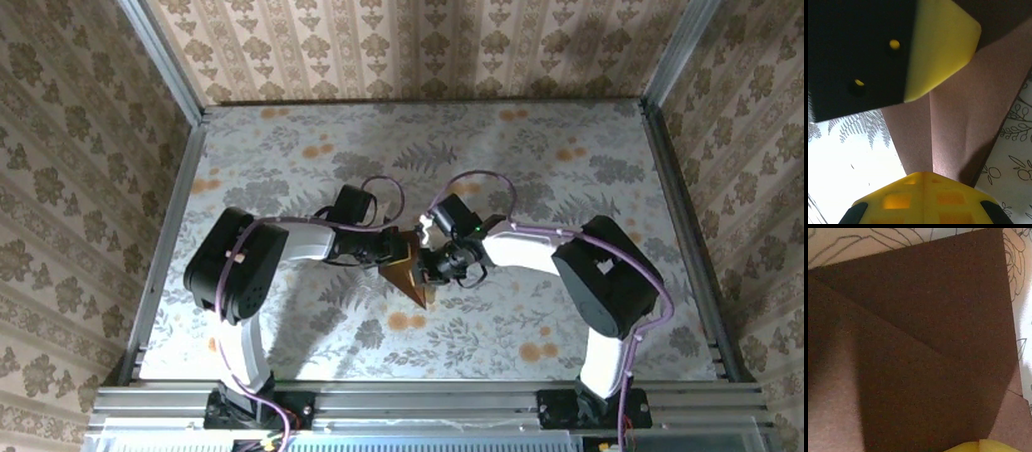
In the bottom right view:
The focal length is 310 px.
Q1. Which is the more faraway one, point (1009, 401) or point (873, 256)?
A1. Point (1009, 401) sits farther back.

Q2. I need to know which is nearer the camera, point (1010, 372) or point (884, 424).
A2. That would be point (884, 424).

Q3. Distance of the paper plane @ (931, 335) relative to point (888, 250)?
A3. Approximately 22 mm.

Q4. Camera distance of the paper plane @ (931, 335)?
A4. 78 mm, roughly.

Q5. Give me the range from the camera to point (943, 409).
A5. I'd say 81 mm.

